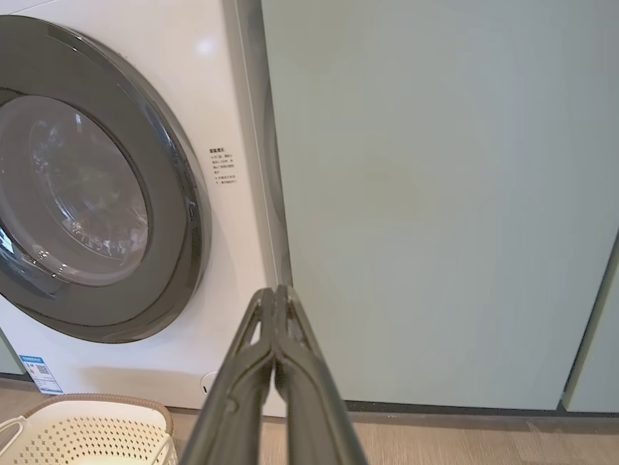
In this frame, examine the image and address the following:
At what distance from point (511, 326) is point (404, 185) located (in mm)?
269

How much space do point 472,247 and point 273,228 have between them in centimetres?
26.6

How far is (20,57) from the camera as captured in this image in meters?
0.403

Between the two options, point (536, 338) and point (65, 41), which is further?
point (536, 338)

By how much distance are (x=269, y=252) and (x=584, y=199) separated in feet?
1.307

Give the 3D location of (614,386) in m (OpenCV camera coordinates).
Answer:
(0.464, 0.235, 0.551)

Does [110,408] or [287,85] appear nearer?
[287,85]

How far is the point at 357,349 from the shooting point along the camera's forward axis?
0.566 meters

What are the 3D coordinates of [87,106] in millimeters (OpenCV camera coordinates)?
(-295, -168, 433)

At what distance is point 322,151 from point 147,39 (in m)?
0.248

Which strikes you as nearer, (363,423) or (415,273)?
(415,273)

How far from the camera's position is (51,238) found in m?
0.566

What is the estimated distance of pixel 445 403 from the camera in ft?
1.965

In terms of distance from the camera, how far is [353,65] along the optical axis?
15.64 inches

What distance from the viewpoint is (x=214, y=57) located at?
395 millimetres

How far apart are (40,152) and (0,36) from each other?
0.537ft

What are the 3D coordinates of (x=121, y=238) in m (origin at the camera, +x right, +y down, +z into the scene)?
(-0.300, 0.010, 0.527)

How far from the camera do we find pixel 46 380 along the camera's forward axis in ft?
2.329

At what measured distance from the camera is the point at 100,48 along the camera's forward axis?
0.394 m

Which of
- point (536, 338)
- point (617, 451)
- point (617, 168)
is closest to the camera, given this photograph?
point (617, 168)

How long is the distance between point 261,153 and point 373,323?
304 millimetres

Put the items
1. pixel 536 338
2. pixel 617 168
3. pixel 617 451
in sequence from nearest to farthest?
1. pixel 617 168
2. pixel 536 338
3. pixel 617 451

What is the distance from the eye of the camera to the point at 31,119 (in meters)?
0.466
